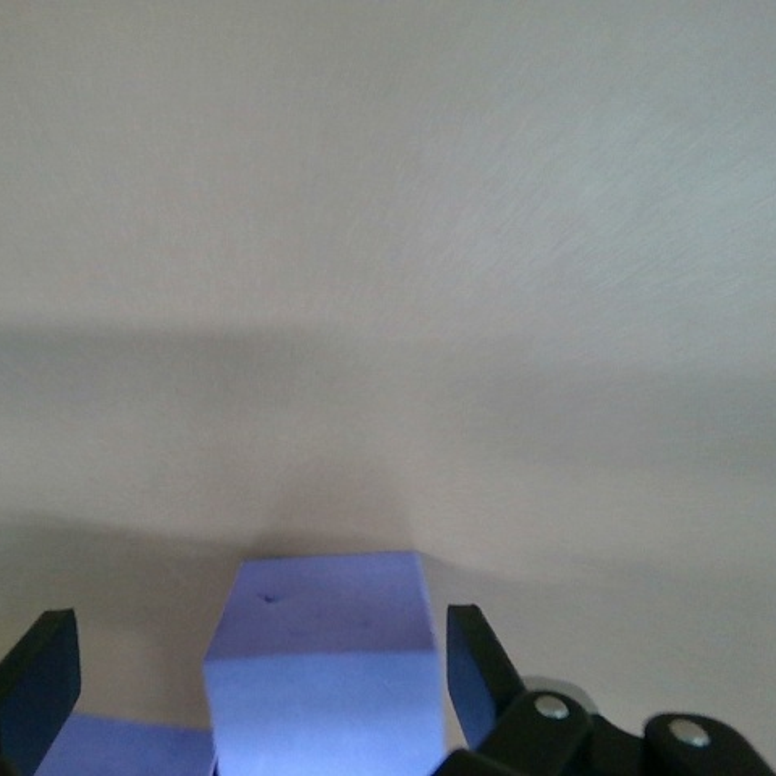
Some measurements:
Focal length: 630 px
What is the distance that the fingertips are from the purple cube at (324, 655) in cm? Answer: 2.0 cm.
